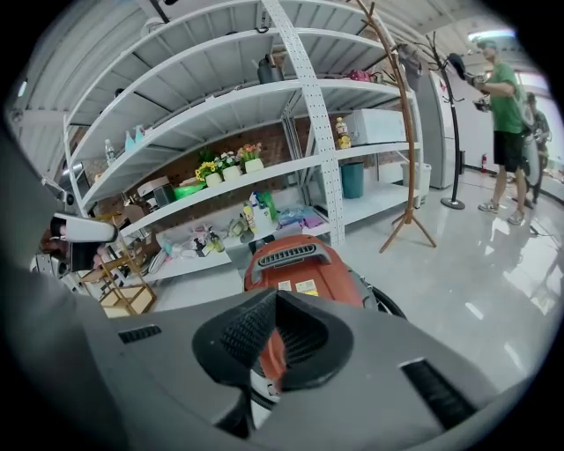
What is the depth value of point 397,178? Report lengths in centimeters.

142.8 cm

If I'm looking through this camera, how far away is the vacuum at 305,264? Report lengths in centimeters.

24.8 cm

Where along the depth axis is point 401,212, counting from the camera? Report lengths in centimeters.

98.5 cm

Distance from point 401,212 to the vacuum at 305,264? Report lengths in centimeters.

133.6 cm

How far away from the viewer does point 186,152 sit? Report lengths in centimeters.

100.6 cm

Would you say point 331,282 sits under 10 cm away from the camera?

No

